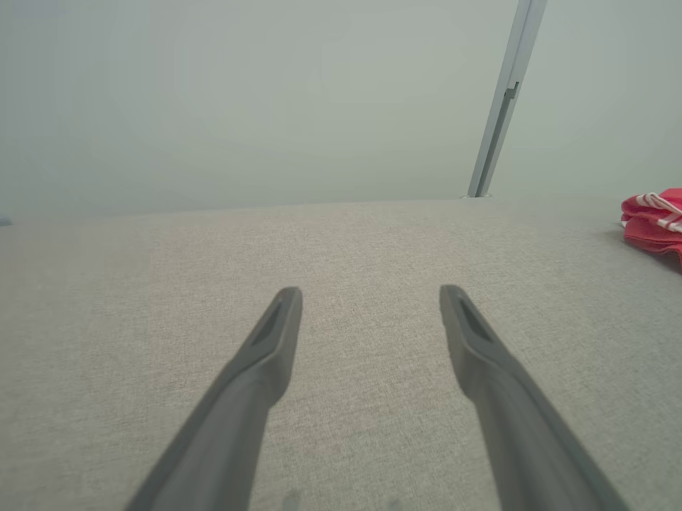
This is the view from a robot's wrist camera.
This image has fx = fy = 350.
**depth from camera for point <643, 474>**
17.6 centimetres, roughly.

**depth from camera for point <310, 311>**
26.1 centimetres, roughly.

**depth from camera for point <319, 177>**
65.1 centimetres, roughly.

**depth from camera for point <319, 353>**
23.0 centimetres, roughly.

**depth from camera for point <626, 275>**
32.6 centimetres, roughly.

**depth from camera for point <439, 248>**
34.5 centimetres, roughly.

